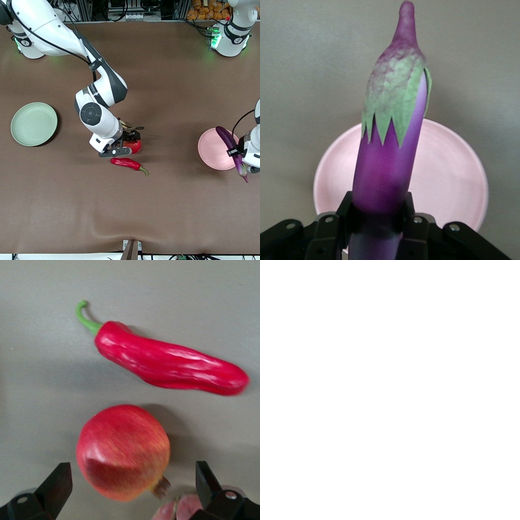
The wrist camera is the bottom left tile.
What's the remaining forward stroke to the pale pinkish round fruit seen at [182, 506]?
About 18 millimeters, forward only.
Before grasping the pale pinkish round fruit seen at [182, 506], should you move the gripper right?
yes
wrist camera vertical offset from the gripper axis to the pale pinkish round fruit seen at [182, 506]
Roughly 47 millimeters down.
